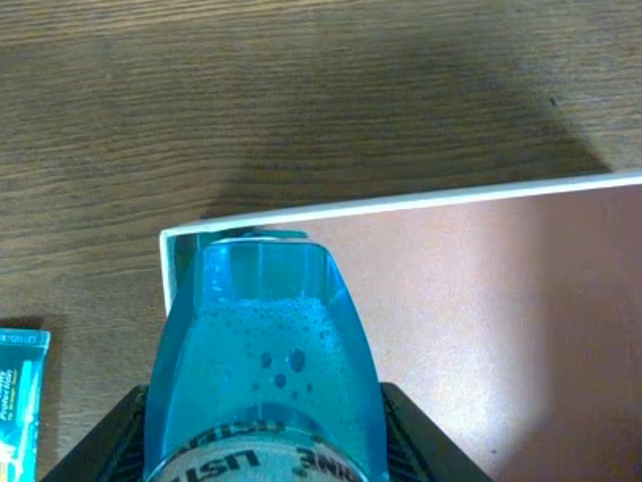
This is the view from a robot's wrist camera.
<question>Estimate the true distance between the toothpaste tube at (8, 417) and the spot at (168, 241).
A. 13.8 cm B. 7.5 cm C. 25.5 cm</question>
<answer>A</answer>
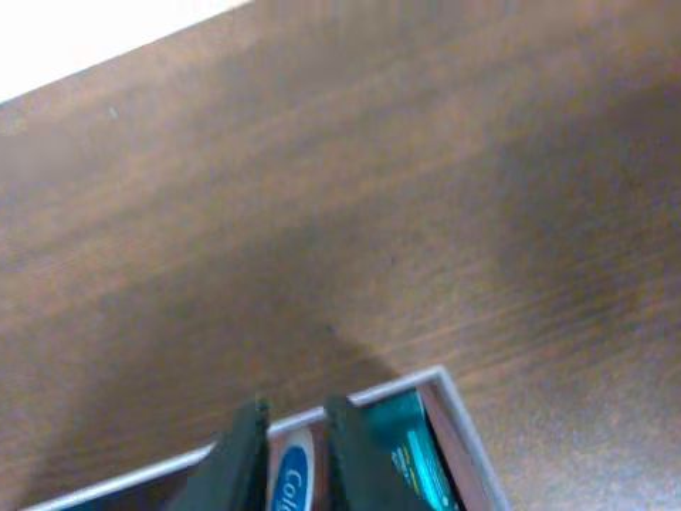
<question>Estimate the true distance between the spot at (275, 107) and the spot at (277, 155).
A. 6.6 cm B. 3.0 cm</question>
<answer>B</answer>
